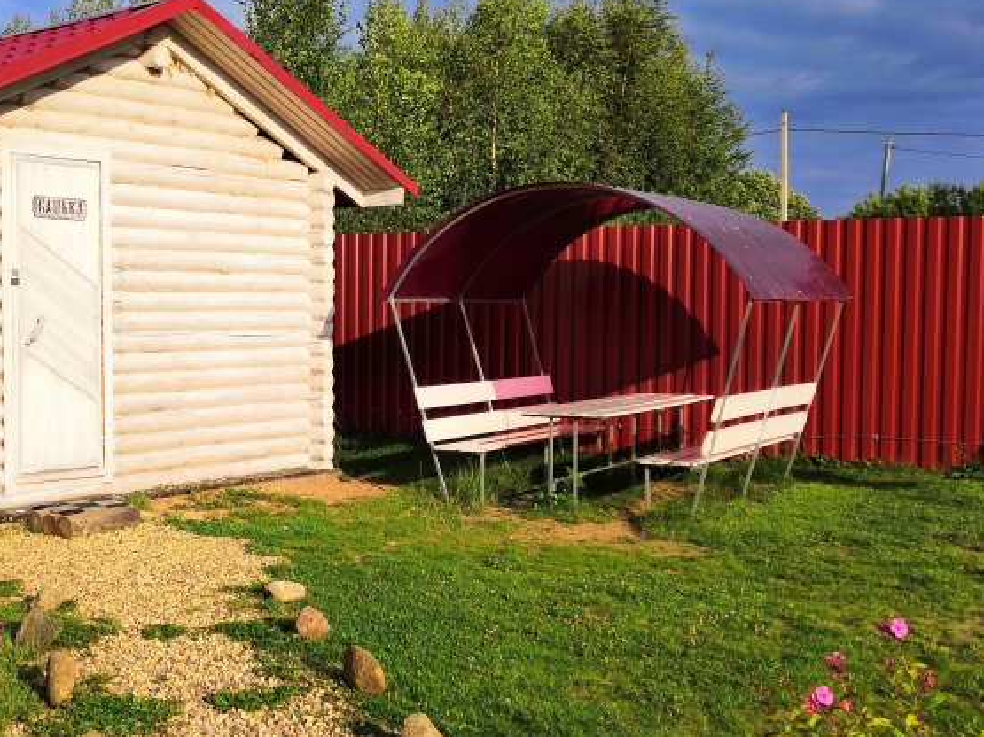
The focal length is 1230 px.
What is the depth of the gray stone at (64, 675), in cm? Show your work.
Edge pixels: (62, 650), (60, 707)
True size ≈ 25.3 cm
Size in pixels = √((62 − 60)² + (707 − 650)²) = 57 px
Distance from the camera = focal length × true size / size in pixels = 1230 × 25.3 / 57 = 545.9 cm
